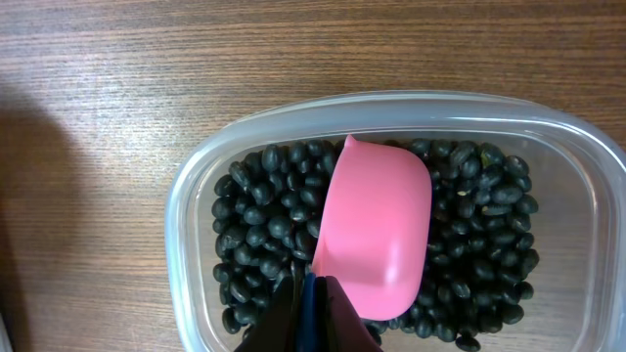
Operator: I need to know: is pixel x=91, y=79 nearer the camera than pixel x=453, y=292 is? Answer yes or no.
Robot: No
Operator: I need to know: is pixel x=471, y=330 nearer the camera than pixel x=615, y=255 is? Answer yes or no.
Robot: No
Operator: I need to know: is pixel x=27, y=73 nearer the camera than pixel x=477, y=88 is? Answer yes or no.
Robot: No
Operator: Pixel x=27, y=73 is how far from pixel x=471, y=330? Reply in plain English.
Robot: Just about 0.283 meters.
Operator: please estimate depth for pixel x=543, y=24
Reply in plain English.
Robot: Depth: 0.157 meters.
